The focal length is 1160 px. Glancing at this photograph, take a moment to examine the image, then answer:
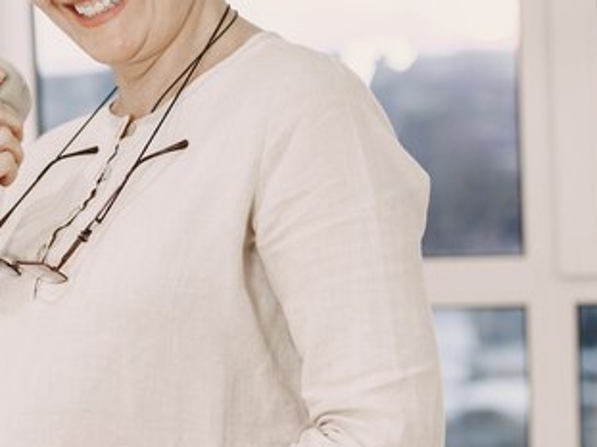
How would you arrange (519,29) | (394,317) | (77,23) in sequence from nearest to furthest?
(394,317) < (77,23) < (519,29)

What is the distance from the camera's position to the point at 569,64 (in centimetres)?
219

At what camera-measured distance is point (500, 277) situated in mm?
2271

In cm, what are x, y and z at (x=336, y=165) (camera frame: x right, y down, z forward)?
(3, -5, 92)

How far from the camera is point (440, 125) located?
90.8 inches

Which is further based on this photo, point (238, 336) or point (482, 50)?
point (482, 50)

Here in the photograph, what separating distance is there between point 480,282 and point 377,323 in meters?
1.42

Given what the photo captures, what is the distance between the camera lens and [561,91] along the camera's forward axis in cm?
220

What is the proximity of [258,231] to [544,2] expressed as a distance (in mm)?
1412

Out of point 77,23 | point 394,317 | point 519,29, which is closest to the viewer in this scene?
point 394,317

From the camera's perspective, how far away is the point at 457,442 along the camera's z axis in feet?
7.69

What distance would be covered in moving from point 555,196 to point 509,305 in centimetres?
23

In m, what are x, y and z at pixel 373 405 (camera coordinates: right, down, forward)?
(0.06, 0.14, 0.89)

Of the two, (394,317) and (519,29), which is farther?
(519,29)

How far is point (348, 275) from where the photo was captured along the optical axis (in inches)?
35.3

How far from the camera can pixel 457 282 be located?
2.27m

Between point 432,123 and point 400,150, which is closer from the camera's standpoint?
point 400,150

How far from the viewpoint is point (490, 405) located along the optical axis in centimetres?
234

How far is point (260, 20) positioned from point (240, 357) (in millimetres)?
1398

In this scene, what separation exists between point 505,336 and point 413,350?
1.45 metres

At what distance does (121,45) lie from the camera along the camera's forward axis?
107 cm

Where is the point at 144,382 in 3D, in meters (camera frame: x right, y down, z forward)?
(-0.13, 0.13, 0.96)

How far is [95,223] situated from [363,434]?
31 centimetres
